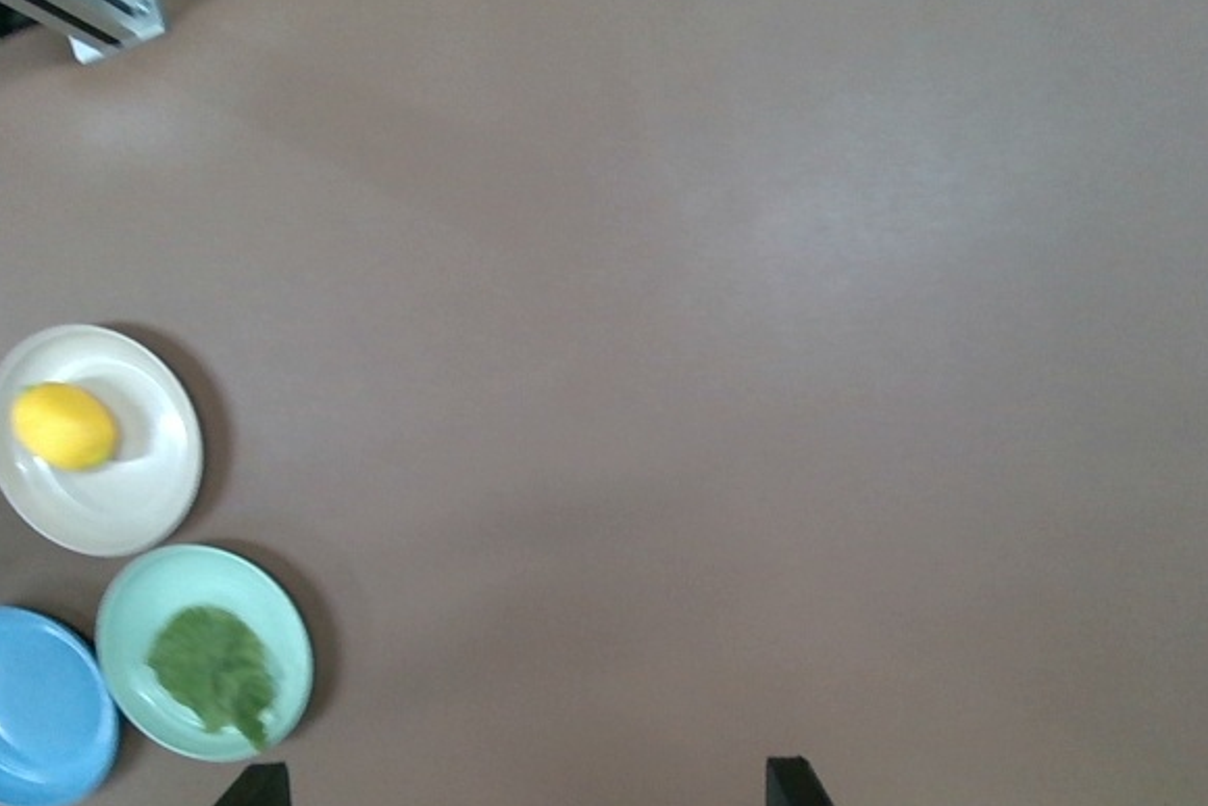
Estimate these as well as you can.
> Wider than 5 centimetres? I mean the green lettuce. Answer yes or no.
Yes.
